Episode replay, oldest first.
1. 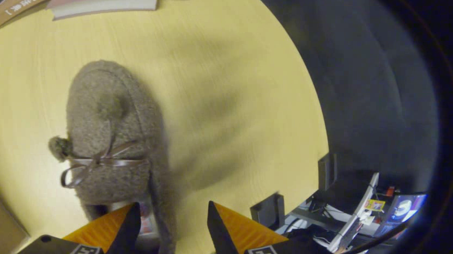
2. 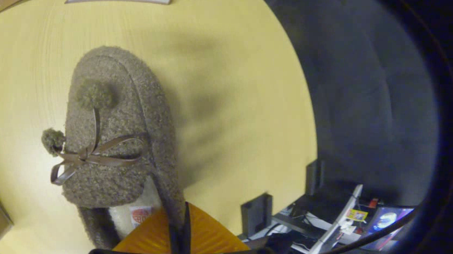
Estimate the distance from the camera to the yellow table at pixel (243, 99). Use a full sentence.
Looking through the camera, the yellow table at pixel (243, 99) is about 0.250 m away.
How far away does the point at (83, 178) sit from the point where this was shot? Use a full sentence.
The z-distance from the camera to the point at (83, 178) is 0.089 m.
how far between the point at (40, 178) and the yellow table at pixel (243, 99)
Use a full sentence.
Between the point at (40, 178) and the yellow table at pixel (243, 99), the distance is 0.291 m.
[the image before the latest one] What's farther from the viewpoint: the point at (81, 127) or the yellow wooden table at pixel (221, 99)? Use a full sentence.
Looking at the point at (81, 127) and the yellow wooden table at pixel (221, 99), the one further back is the yellow wooden table at pixel (221, 99).
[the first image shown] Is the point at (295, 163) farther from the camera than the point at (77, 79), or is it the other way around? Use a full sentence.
Between the point at (295, 163) and the point at (77, 79), the one lying at greater depth is the point at (295, 163).
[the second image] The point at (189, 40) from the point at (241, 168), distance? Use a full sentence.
The actual distance between the point at (189, 40) and the point at (241, 168) is close to 0.214 m.
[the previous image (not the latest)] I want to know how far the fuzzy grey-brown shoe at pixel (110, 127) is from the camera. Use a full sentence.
Looking through the camera, the fuzzy grey-brown shoe at pixel (110, 127) is about 0.107 m away.
